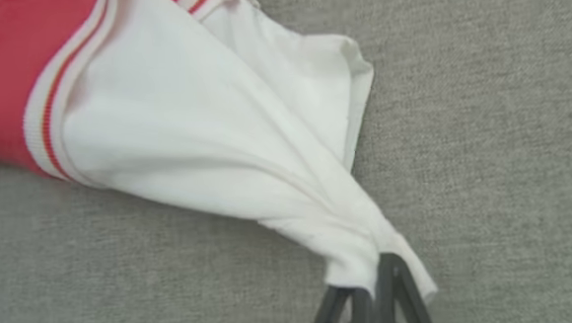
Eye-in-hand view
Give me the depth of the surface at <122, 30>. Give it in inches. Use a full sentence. The surface at <122, 30> appears at a camera distance of 6.5in.
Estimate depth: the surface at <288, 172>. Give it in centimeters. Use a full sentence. The surface at <288, 172> sits 12.8cm from the camera.
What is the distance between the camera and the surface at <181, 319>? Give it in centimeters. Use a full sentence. Seen from the camera, the surface at <181, 319> lies at a depth of 14.9cm.
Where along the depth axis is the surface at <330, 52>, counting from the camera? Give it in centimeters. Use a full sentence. Looking through the camera, the surface at <330, 52> is about 14.4cm away.
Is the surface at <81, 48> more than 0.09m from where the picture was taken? Yes.
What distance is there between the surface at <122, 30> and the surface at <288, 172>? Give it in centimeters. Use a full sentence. Measured in 3D, the distance from the surface at <122, 30> to the surface at <288, 172> is 7.6cm.
